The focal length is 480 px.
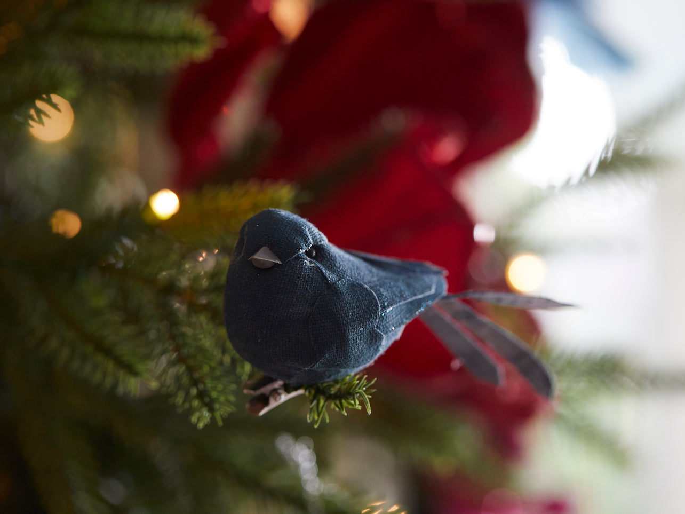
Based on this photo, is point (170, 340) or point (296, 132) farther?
point (296, 132)

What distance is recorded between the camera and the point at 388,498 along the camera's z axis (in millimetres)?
589

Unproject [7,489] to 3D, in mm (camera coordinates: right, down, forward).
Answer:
(-262, 182, 378)

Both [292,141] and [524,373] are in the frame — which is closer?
[524,373]

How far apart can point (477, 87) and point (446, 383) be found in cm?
24

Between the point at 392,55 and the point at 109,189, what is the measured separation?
407 mm

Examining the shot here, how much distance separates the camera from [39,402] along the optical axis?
0.33 meters

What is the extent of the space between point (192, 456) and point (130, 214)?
0.19 meters

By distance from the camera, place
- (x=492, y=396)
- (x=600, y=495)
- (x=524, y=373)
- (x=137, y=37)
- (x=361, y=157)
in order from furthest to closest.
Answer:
(x=600, y=495) → (x=492, y=396) → (x=361, y=157) → (x=137, y=37) → (x=524, y=373)

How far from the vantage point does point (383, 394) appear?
14.9 inches

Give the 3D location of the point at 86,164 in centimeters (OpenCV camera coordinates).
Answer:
(-29, -10, 55)

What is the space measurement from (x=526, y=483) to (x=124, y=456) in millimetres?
419

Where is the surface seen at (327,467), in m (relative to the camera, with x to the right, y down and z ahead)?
(-0.01, 0.16, 0.37)

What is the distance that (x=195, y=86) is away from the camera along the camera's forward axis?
15.3 inches

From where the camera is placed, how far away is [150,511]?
13.8 inches

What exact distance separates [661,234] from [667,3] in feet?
1.10

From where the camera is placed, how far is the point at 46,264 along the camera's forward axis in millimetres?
275

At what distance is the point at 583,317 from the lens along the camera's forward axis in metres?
0.80

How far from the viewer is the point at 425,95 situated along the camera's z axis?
0.40 meters

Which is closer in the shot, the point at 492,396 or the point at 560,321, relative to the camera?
the point at 492,396

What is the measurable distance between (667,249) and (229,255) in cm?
76

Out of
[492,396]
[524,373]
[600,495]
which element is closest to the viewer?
[524,373]

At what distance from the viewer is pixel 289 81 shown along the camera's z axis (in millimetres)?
407
